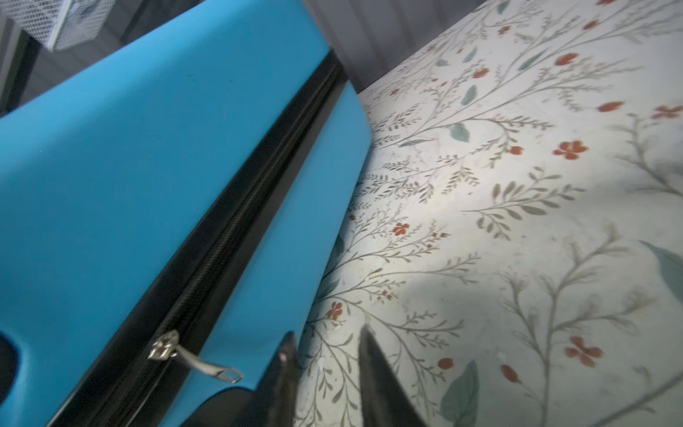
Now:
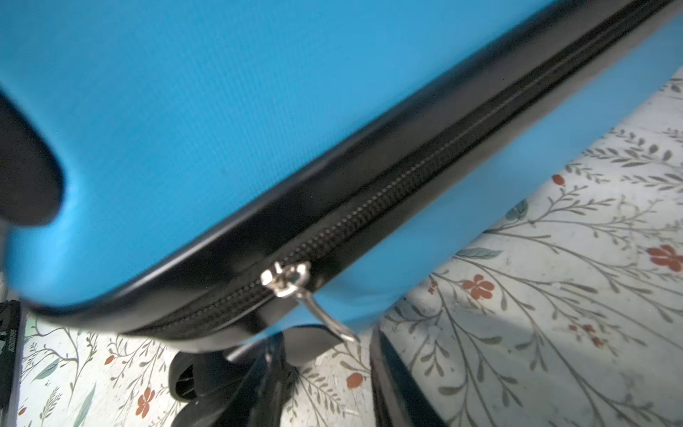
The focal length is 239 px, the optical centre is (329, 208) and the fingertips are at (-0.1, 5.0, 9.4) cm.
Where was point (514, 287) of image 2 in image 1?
[350, 296]
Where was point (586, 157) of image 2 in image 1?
[359, 197]
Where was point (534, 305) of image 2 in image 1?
[361, 299]
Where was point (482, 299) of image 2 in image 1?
[338, 317]
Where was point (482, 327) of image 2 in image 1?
[342, 335]
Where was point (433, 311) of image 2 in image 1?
[317, 348]
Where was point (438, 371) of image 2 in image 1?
[329, 388]
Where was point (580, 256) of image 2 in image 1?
[371, 254]
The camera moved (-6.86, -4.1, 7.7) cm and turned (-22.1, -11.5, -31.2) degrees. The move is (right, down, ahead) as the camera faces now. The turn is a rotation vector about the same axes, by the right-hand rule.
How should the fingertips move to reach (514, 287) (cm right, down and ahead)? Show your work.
Same point in image 1: (350, 296)
Lens distortion: small
Corrected for the turn = (350, 296) rotated by (22.1, 11.5, 31.2) degrees = (372, 216)
Shift in x = 372 − 514 = -142 px
Pixels from centre = 372 − 329 = 43 px
Depth = (focal length × move right − pixels from centre × move ahead) / shift = (239 × (-6.86) − 43 × 7.7) / (-142) = (-1639.54 − 331.1) / (-142) = -1970.64 / (-142) = 13.9 cm
Right of the camera ≈ 10.8 cm
Down from the camera ≈ 4.3 cm
From the fingertips = (right, down, depth) − fingertips = (10.8, 4.3, 13.9) − (-0.1, 5.0, 9.4) = (10.9, -0.7, 4.5) cm
Between the fingers? no
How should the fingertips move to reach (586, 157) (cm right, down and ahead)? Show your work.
Same point in image 1: (359, 197)
Lens distortion: small
Corrected for the turn = (359, 197) rotated by (22.1, 11.5, 31.2) degrees = (441, 134)
Shift in x = 441 − 586 = -145 px
Pixels from centre = 441 − 329 = 112 px
Depth = (focal length × move right − pixels from centre × move ahead) / shift = (239 × (-6.86) − 112 × 7.7) / (-145) = (-1639.54 − 862.4) / (-145) = -2501.94 / (-145) = 17.3 cm
Right of the camera ≈ 18.7 cm
Down from the camera ≈ -3.4 cm
From the fingertips = (right, down, depth) − fingertips = (18.7, -3.4, 17.3) − (-0.1, 5.0, 9.4) = (18.8, -8.4, 7.9) cm
Between the fingers? no
